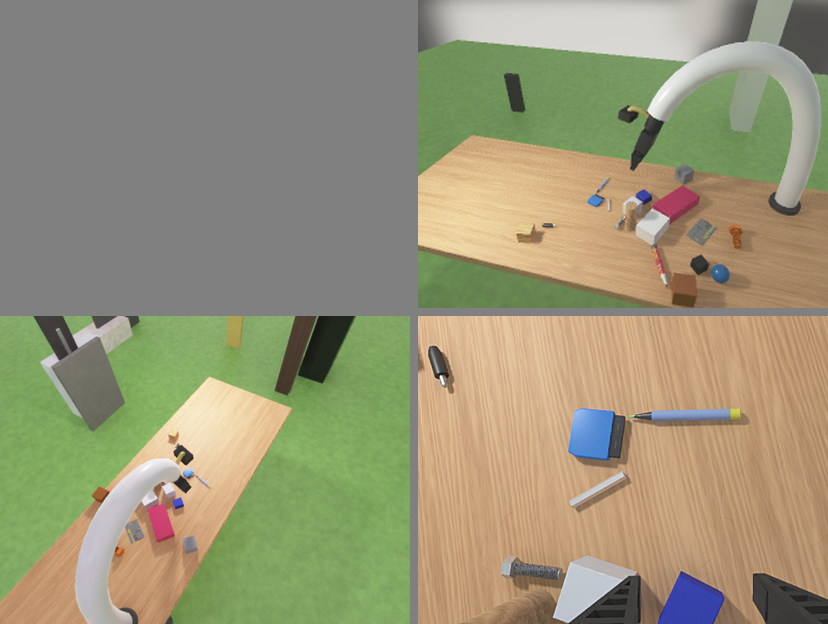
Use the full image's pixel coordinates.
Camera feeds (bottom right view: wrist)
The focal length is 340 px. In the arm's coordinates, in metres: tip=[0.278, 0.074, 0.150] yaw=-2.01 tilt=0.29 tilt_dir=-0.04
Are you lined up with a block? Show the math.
Block: at (691, 603)
Where the gripper would land: (693, 555)
Offset right in the picture ~ -0.003 m
Offset up in the picture ~ -0.030 m
Picture right, in the arm's axes = (cos(yaw), sin(yaw)) = (cos(-2.01), sin(-2.01)) = (-0.425, -0.905)
Picture up, in the arm's axes = (-sin(yaw), cos(yaw)) = (0.905, -0.425)
Move = offset right * picture right + offset up * picture up = -0.003 * (-0.425, -0.905) + (-0.030) * (0.905, -0.425) = (-0.026, 0.015) m
Target = tip + move = (0.278, 0.074) + (-0.026, 0.015) = (0.252, 0.089) m
Distance to move = sqrt((-0.026)**2 + 0.015**2) = 0.030 m
Lined up (within 0.02 m)? 0.030 >= 0.02, so no
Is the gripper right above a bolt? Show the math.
Bolt: at (528, 569)
Where the gripper would land: (693, 555)
Offset right in the picture ~ -0.128 m
Offset up in the picture ~ -0.009 m
Picture right, in the arm's axes = (cos(yaw), sin(yaw)) = (cos(-2.01), sin(-2.01)) = (-0.425, -0.905)
Picture up, in the arm's axes = (-sin(yaw), cos(yaw)) = (0.905, -0.425)
Move = offset right * picture right + offset up * picture up = -0.128 * (-0.425, -0.905) + (-0.009) * (0.905, -0.425) = (0.046, 0.120) m
Target = tip + move = (0.278, 0.074) + (0.046, 0.120) = (0.324, 0.194) m
Distance to move = sqrt(0.046**2 + 0.120**2) = 0.129 m
Lined up (within 0.02 m)? 0.129 >= 0.02, so no
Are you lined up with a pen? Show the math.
Pen: at (690, 414)
Where the gripper would land: (693, 555)
Offset right in the picture ~ 0.003 m
Offset up in the picture ~ 0.110 m
Picture right, in the arm's axes = (cos(yaw), sin(yaw)) = (cos(-2.01), sin(-2.01)) = (-0.425, -0.905)
Picture up, in the arm's axes = (-sin(yaw), cos(yaw)) = (0.905, -0.425)
Move = offset right * picture right + offset up * picture up = 0.003 * (-0.425, -0.905) + 0.110 * (0.905, -0.425) = (0.098, -0.049) m
Target = tip + move = (0.278, 0.074) + (0.098, -0.049) = (0.376, 0.025) m
Distance to move = sqrt(0.098**2 + (-0.049)**2) = 0.110 m
Lined up (within 0.02 m)? 0.110 >= 0.02, so no
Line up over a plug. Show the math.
Plug: at (596, 434)
Where the gripper would land: (693, 555)
Offset right in the picture ~ -0.074 m
Offset up in the picture ~ 0.097 m
Picture right, in the arm's axes = (cos(yaw), sin(yaw)) = (cos(-2.01), sin(-2.01)) = (-0.425, -0.905)
Picture up, in the arm's axes = (-sin(yaw), cos(yaw)) = (0.905, -0.425)
Move = offset right * picture right + offset up * picture up = -0.074 * (-0.425, -0.905) + 0.097 * (0.905, -0.425) = (0.119, 0.026) m
Target = tip + move = (0.278, 0.074) + (0.119, 0.026) = (0.397, 0.100) m
Distance to move = sqrt(0.119**2 + 0.026**2) = 0.122 m
Lined up already (within 0.02 m)? 0.122 >= 0.02, so no
